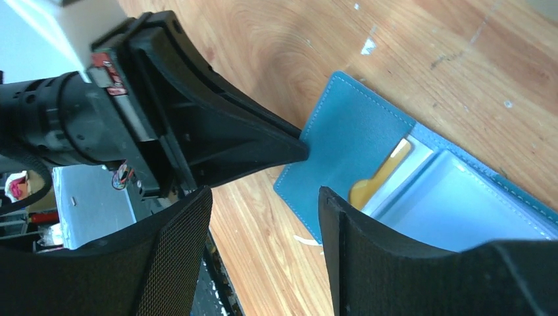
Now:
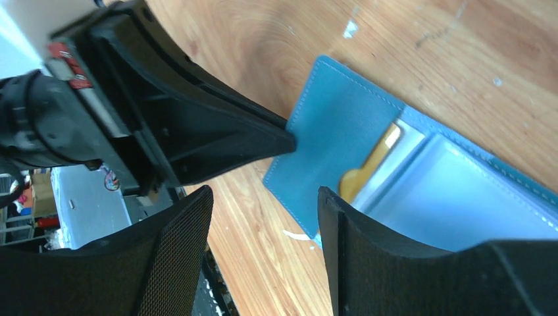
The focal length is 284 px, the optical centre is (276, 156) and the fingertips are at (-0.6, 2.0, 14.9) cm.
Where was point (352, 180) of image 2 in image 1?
[362, 189]
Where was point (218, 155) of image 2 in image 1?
[234, 161]
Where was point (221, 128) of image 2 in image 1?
[239, 136]
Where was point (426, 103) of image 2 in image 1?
[440, 120]
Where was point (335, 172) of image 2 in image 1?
[346, 182]
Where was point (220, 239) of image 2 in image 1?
[229, 241]
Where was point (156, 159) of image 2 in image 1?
[177, 163]
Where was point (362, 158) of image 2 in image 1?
[373, 170]
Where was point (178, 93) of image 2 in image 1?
[204, 102]
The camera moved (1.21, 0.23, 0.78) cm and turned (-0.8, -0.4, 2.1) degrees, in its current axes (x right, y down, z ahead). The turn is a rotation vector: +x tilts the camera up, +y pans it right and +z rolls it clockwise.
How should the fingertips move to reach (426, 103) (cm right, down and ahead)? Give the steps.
Match in image 1: (440, 120)
Lens distortion: small, but the parallax is too slight for a reliable depth
Estimated depth: about 13.9 cm
Right of the camera = (x - centre x) * depth / focal length = (426 - 276) * 13.9 / 284 = 7.3 cm
Down from the camera = (y - centre y) * depth / focal length = (103 - 156) * 13.9 / 284 = -2.6 cm
From the fingertips = (right, down, depth) - fingertips = (7.3, -2.6, 13.9) - (-0.6, 2.0, 14.9) = (7.9, -4.6, -1.0) cm
Would the fingertips close on that exact spot? no
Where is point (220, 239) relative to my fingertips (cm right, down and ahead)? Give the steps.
Match in image 1: (229, 241)
Lens distortion: small
Corrected for the turn = (229, 241) rotated by (0.8, 0.4, -2.1) degrees = (234, 238)
Parallax in x = 234 - 220 = 14 px
Pixels from centre = 234 - 276 = -42 px
Depth = (focal length * move right - pixels from centre * move ahead) / parallax = (284 * 1.21 - (-42) * 0.78) / 14 = (343.64 - (-32.76)) / 14 = 376.4 / 14 = 26.9 cm
Right of the camera = (x - centre x) * depth / focal length = (220 - 276) * 26.9 / 284 = -5.3 cm
Down from the camera = (y - centre y) * depth / focal length = (239 - 156) * 26.9 / 284 = 7.9 cm
From the fingertips = (right, down, depth) - fingertips = (-5.3, 7.9, 26.9) - (-0.6, 2.0, 14.9) = (-4.7, 5.9, 12.0) cm
Would the fingertips close on that exact spot? no
